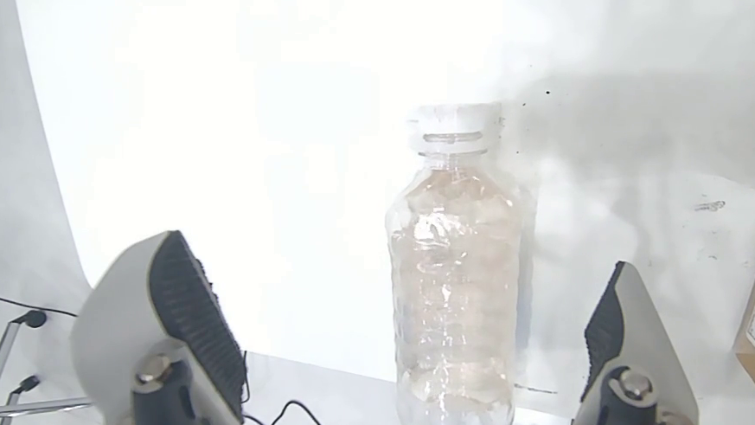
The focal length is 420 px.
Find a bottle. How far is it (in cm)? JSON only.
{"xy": [451, 227], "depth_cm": 19.2}
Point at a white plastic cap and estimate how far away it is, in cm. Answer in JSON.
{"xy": [437, 128], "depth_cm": 18.2}
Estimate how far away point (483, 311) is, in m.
0.209
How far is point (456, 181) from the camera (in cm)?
19.5
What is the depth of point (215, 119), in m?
0.251
